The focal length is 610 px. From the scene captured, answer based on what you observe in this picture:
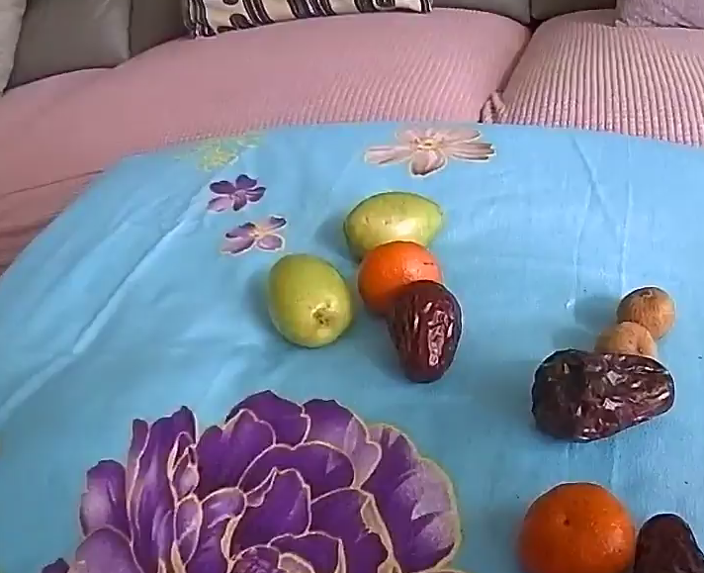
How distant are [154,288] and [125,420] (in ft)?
0.342

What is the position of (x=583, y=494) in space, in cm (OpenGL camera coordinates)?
(7.1, -6.1, -16.7)

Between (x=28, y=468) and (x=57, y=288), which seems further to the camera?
(x=57, y=288)

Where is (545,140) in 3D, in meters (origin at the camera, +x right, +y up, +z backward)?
(0.134, 0.109, -0.412)

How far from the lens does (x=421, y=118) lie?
54.5 centimetres

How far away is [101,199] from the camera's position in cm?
45.6

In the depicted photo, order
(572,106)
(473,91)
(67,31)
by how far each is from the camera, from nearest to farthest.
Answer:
1. (572,106)
2. (473,91)
3. (67,31)

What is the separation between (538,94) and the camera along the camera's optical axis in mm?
540

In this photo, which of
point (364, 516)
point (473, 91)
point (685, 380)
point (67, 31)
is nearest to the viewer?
point (364, 516)

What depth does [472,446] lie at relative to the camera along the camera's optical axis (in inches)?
8.54

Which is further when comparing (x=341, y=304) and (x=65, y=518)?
(x=341, y=304)

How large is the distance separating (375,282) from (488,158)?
167 mm

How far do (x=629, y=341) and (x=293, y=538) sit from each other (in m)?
0.153

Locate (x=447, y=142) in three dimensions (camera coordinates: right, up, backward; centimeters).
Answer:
(6.6, 10.6, -42.6)

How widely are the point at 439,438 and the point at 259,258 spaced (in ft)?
0.548

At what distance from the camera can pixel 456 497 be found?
0.200 meters

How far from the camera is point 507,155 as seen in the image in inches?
15.73

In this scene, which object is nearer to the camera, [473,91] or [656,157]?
[656,157]

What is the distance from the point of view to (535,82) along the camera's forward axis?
0.570 meters

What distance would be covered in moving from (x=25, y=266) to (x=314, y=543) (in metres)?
0.315

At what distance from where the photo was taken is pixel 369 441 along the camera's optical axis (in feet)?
0.743

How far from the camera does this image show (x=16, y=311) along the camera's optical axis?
13.63 inches

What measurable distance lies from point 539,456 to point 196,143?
0.409 m
